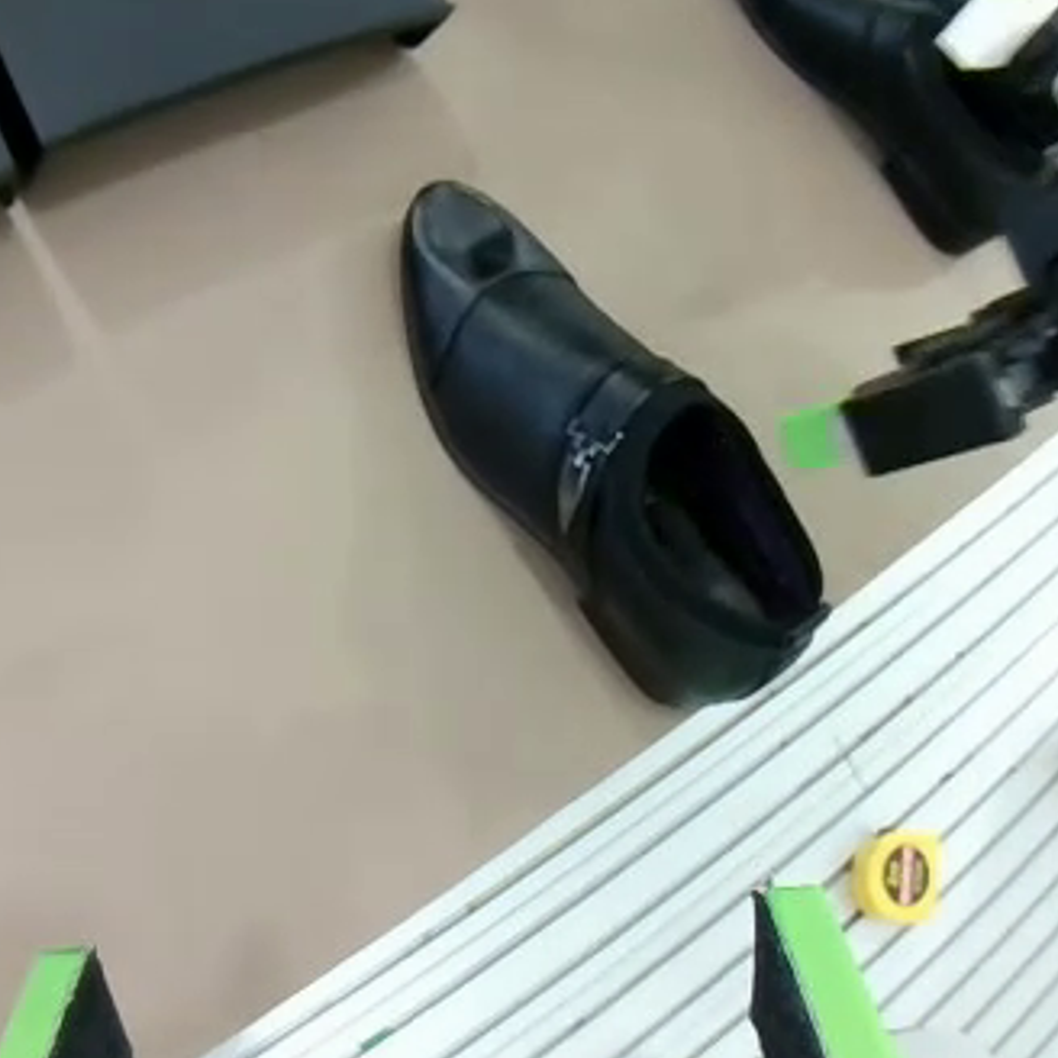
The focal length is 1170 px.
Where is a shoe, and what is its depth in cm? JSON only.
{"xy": [582, 433], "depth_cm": 47.4}
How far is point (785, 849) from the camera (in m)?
0.694
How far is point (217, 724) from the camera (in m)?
0.478
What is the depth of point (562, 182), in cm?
58.7
